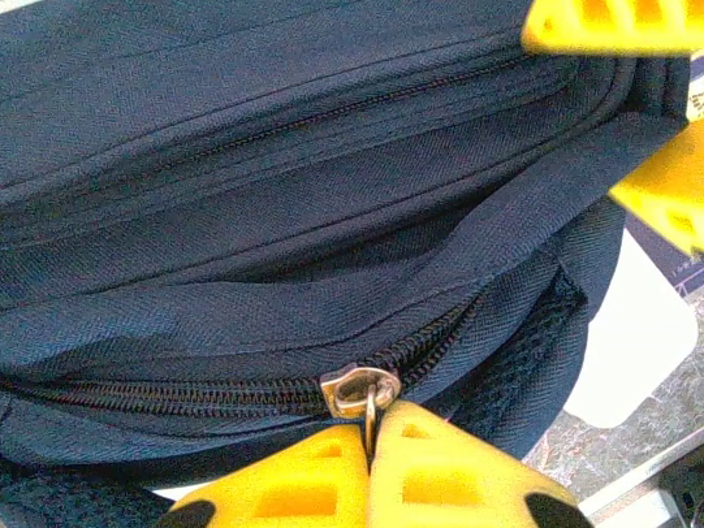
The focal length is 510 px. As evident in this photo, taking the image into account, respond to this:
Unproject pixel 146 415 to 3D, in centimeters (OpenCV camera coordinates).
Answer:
(-4.3, 3.2, 10.9)

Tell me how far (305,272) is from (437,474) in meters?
0.062

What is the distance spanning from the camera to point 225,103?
0.355 feet

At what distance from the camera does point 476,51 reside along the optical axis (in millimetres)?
118

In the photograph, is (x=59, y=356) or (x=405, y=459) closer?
(x=405, y=459)

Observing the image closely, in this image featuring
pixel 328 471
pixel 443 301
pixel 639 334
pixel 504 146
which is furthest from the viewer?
pixel 639 334

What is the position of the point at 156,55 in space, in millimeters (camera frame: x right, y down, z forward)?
(-43, -46, 111)

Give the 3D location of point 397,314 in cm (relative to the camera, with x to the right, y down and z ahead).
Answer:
(0.9, 1.0, 10.6)

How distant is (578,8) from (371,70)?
0.044 m

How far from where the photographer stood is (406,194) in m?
0.122

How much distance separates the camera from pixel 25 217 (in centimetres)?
11.0

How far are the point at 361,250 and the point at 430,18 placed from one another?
0.057 meters

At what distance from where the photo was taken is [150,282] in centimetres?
11.4

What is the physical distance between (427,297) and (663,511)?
0.317m

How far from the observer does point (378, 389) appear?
0.297ft

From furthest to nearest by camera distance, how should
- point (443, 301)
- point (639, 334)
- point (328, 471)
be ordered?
1. point (639, 334)
2. point (443, 301)
3. point (328, 471)

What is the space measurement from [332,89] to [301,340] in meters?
0.055

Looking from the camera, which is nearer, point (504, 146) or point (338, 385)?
point (338, 385)

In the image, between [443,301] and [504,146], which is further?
[504,146]

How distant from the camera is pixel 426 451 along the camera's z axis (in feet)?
0.247

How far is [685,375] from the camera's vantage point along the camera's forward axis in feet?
1.053

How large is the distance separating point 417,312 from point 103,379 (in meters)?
0.069

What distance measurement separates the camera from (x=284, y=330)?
0.351ft
